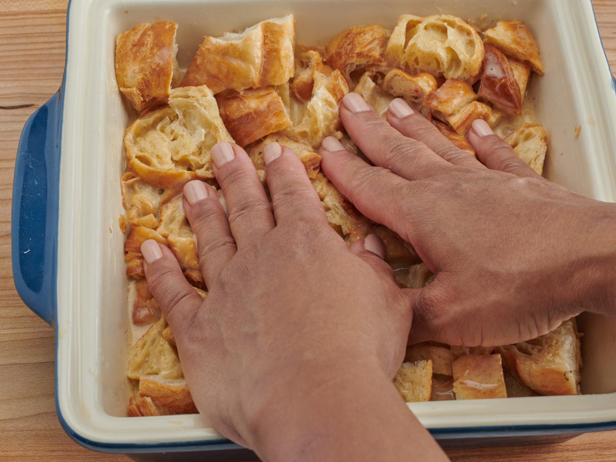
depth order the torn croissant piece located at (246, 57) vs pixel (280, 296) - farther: the torn croissant piece located at (246, 57)
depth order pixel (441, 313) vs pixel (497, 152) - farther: pixel (497, 152)
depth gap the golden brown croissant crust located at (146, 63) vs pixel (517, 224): 7.4 cm
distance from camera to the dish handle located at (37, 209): 39.9 cm
